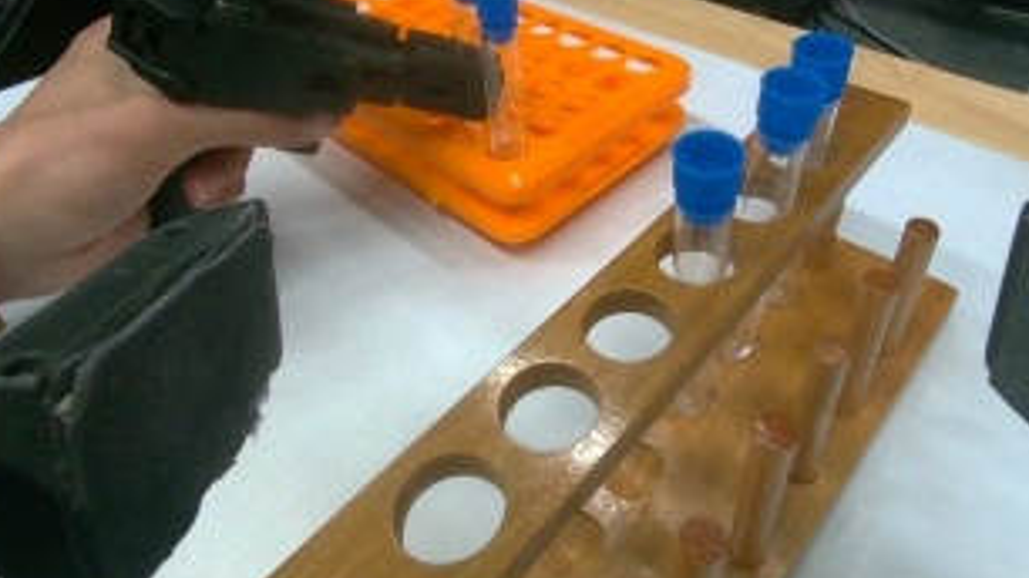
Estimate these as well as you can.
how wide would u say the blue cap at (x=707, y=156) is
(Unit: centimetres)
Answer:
1.4 cm
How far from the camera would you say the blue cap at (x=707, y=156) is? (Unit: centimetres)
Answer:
17.0 cm
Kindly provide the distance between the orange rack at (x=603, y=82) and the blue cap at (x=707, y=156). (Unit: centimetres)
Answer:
18.3 cm
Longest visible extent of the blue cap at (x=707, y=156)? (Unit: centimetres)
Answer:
2.2 cm
